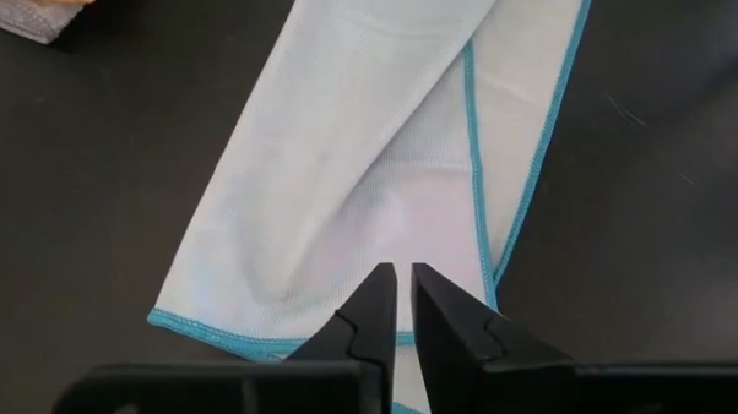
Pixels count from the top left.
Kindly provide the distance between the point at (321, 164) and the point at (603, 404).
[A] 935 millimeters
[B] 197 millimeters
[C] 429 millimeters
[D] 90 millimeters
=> [B]
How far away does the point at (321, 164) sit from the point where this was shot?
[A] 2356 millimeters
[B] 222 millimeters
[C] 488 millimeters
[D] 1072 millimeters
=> [B]
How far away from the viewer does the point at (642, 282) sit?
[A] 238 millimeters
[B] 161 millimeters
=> [A]
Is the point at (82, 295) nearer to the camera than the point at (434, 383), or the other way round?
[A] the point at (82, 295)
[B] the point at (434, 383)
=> [B]
